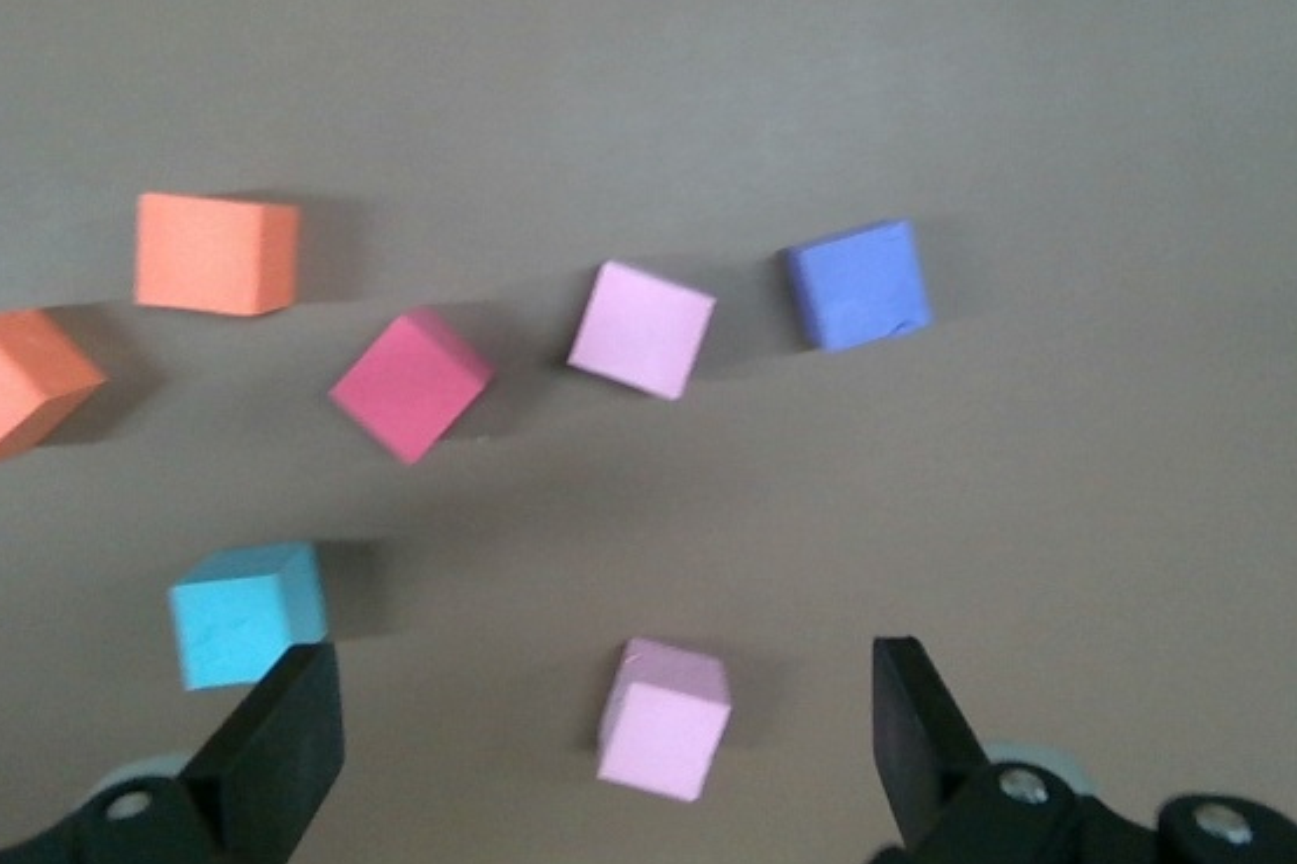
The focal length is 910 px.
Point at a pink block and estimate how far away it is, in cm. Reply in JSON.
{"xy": [666, 720], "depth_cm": 51.4}
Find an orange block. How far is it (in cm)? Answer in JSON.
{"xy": [3, 375], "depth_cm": 48.2}
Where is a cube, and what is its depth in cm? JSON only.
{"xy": [249, 602], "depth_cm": 50.0}
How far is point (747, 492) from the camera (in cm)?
56.5
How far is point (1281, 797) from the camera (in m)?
0.60
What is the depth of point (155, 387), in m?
0.55
